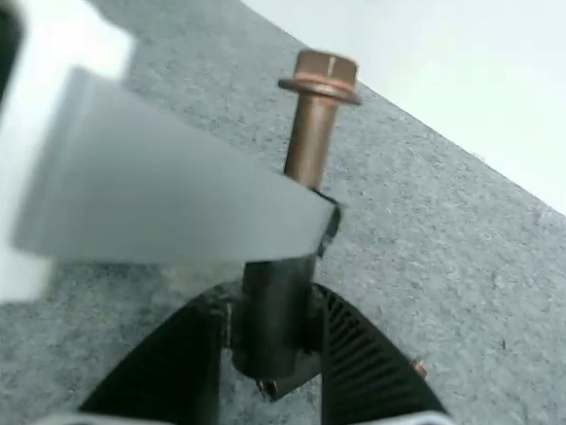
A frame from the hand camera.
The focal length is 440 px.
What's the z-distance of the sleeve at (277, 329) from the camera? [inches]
4 inches
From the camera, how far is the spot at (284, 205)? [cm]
10 centimeters
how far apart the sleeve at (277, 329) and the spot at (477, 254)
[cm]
27 centimeters
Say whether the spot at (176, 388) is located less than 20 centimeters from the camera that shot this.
Yep
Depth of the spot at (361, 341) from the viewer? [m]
0.10 meters
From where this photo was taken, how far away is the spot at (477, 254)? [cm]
33 centimeters
